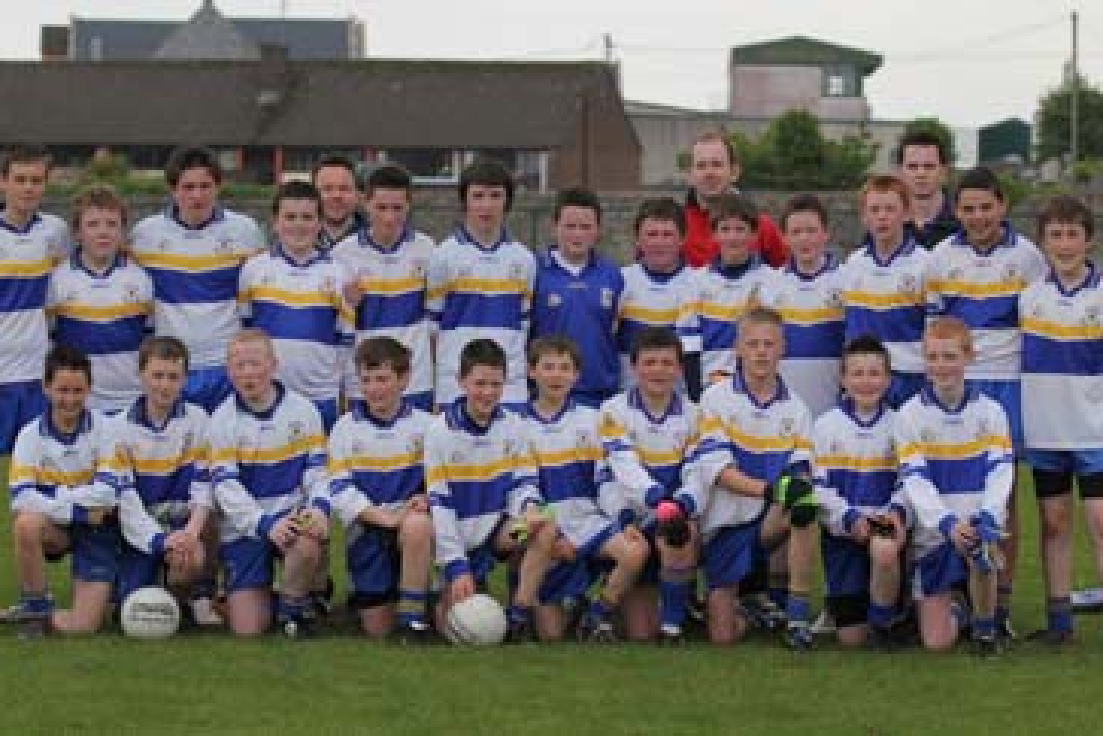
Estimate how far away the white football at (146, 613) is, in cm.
798.4
